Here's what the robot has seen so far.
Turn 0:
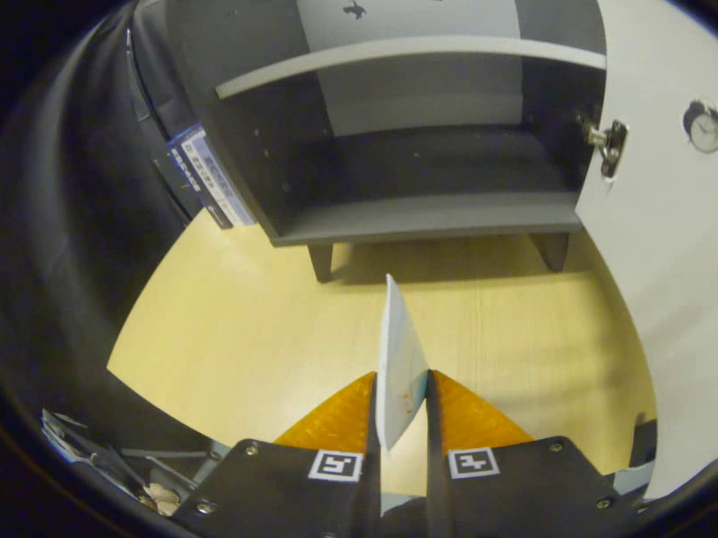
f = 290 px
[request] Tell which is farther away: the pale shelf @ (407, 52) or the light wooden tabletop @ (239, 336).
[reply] The light wooden tabletop
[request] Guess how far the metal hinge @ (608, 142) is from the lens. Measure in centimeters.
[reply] 14.4 cm
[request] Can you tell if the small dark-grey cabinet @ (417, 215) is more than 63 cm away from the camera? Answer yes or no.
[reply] No
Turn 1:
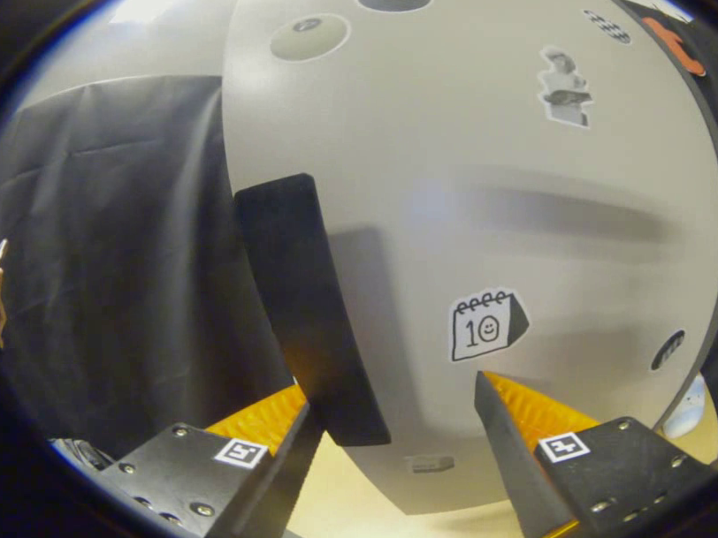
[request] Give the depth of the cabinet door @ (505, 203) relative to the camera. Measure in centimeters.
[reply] 9.2 cm
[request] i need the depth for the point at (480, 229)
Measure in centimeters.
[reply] 9.6 cm
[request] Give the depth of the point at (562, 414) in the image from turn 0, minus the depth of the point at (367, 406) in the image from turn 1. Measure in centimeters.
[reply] 10.8 cm
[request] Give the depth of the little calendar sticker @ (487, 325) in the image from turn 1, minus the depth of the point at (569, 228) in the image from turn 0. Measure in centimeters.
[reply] -12.6 cm
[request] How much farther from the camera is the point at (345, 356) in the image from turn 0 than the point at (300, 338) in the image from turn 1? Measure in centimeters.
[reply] 23.8 cm
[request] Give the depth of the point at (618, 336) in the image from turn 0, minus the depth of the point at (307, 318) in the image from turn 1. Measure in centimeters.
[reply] 14.3 cm
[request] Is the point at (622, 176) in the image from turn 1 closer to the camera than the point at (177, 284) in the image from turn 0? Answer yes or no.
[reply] Yes
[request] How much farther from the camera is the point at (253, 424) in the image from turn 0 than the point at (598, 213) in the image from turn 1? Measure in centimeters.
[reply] 21.7 cm
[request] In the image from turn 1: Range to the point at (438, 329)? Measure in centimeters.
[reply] 11.0 cm
